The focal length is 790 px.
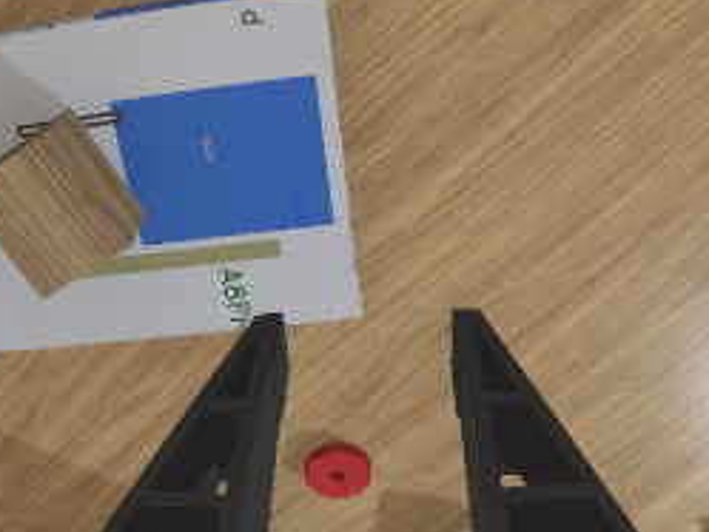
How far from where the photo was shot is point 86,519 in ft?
1.199

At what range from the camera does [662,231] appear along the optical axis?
297mm

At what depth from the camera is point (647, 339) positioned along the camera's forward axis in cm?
32.3

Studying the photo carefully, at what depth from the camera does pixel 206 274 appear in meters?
0.287

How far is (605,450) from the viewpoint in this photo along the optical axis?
1.159 ft

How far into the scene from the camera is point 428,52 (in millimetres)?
261

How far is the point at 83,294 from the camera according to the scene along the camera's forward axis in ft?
0.949

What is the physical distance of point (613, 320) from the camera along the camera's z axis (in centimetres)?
31.7

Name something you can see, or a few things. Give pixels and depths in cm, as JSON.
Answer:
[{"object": "block", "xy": [55, 206], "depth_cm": 24.5}, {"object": "gear", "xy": [337, 470], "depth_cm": 34.2}, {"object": "book", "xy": [172, 132], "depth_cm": 26.0}]
